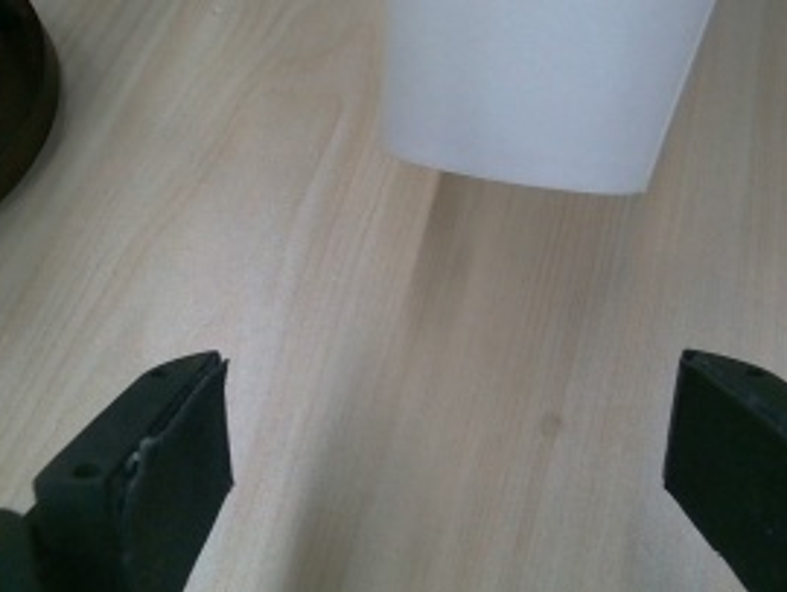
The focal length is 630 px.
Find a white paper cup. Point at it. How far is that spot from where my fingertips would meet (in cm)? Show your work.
Where the fingertips would meet: pixel (442, 392), depth ≈ 11.4 cm
White paper cup: pixel (534, 83), depth ≈ 9.7 cm
Forward = object depth − fingertip depth = 9.7 − 11.4 = -1.7 cm
Right of the fingertips ≈ 1.3 cm
Down from the fingertips ≈ -4.9 cm
Total distance = √(forward² + right² + down²) = √((-1.7)² + 1.3² + (-4.9)²) = 5.3 cm
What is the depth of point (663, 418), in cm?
16.2
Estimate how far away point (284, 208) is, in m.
0.175
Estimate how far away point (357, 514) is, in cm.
14.8
